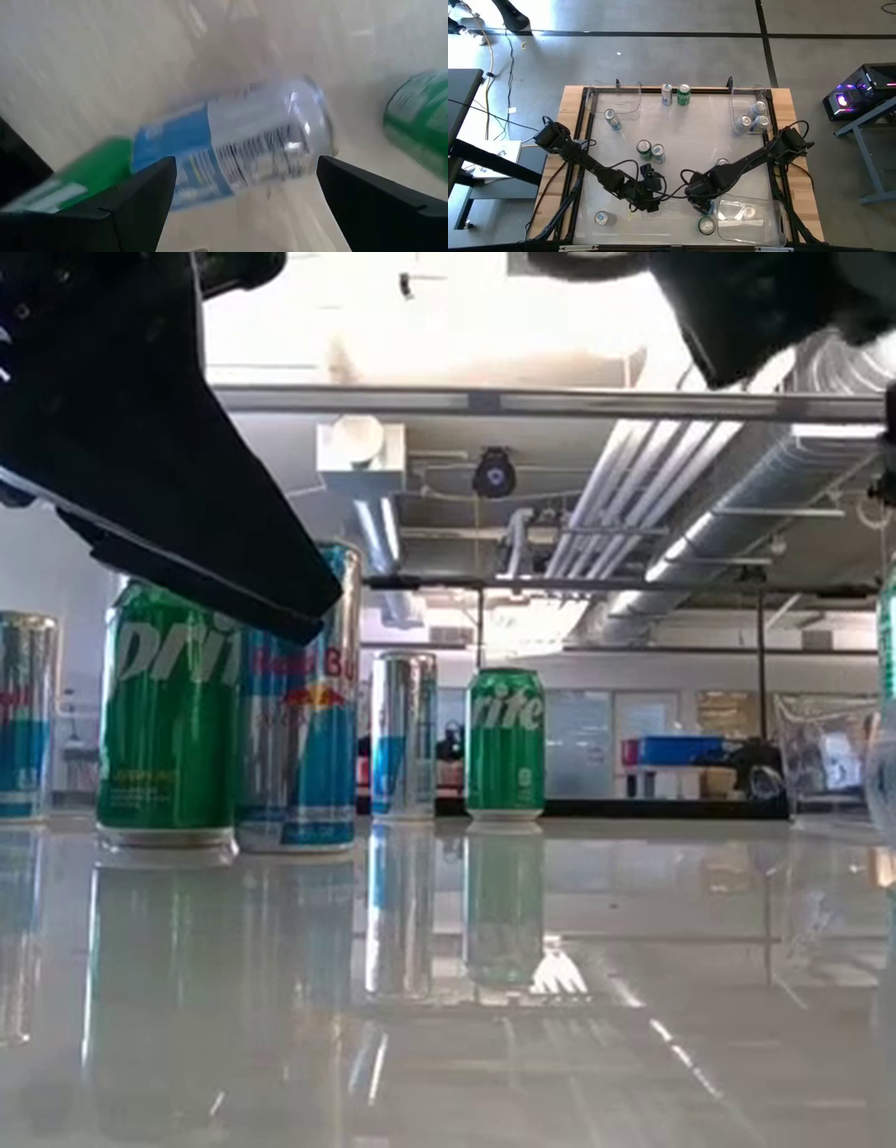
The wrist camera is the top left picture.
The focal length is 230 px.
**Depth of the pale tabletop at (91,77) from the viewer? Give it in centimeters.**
~18.0 centimeters

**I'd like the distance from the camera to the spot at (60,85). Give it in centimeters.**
~18.4 centimeters

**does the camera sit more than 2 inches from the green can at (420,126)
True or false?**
true

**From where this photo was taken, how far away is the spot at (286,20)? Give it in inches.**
~6.1 inches

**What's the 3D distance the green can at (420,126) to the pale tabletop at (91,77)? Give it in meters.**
~0.227 meters

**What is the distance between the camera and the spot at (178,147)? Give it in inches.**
~5.1 inches

